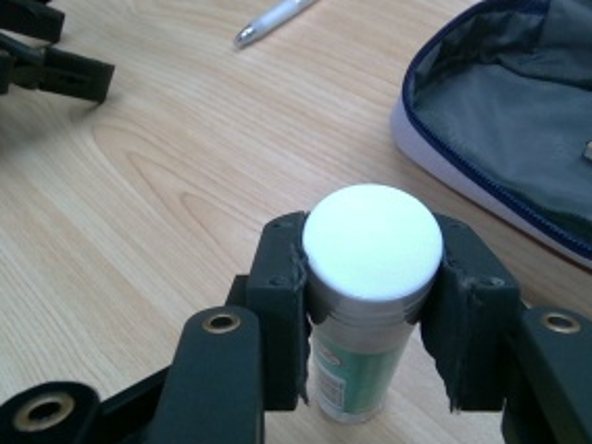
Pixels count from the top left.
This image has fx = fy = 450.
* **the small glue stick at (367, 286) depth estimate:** 7.9 centimeters
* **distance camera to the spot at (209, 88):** 27.9 centimeters
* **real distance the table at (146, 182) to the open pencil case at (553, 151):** 19.9 centimeters
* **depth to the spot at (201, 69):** 29.3 centimeters
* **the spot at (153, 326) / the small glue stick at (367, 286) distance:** 13.6 centimeters
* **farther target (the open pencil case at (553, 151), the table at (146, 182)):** the table
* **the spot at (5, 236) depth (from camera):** 23.6 centimeters
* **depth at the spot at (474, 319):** 7.3 centimeters
